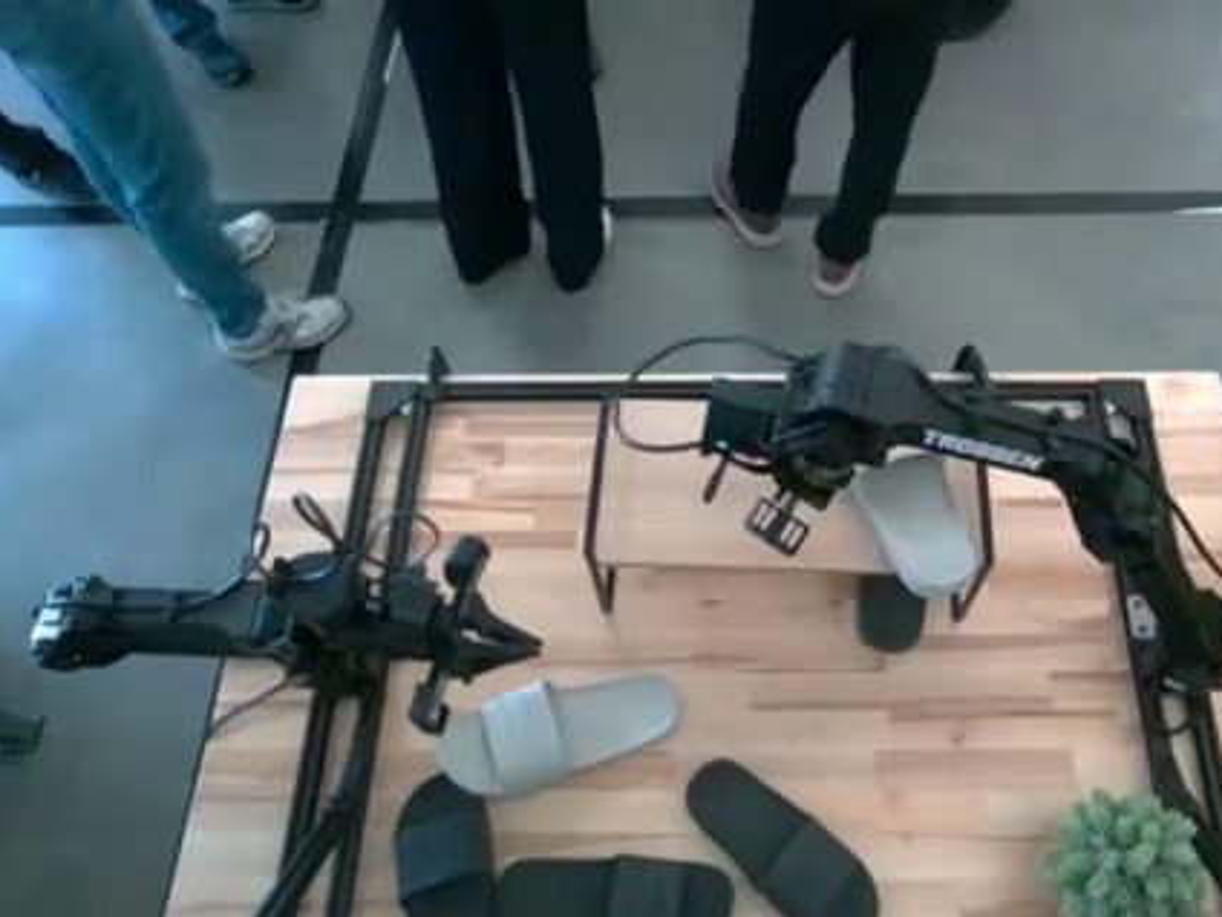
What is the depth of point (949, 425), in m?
0.69
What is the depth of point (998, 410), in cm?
69.4
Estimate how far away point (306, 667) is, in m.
0.91
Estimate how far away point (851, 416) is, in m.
0.68
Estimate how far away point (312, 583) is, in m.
0.79
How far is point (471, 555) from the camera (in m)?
0.89
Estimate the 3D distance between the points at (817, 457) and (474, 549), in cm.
36.0
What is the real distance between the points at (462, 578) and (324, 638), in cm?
13.6
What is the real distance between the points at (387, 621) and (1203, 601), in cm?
77.8
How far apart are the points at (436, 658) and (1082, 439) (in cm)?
58.6
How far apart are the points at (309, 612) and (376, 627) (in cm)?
8.1
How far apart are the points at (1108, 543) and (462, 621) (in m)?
0.58
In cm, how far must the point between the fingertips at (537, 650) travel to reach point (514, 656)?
2.2
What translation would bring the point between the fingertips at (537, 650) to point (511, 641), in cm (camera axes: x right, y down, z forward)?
-2.6, -0.8, 0.4
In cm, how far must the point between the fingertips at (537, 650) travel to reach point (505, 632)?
3.4
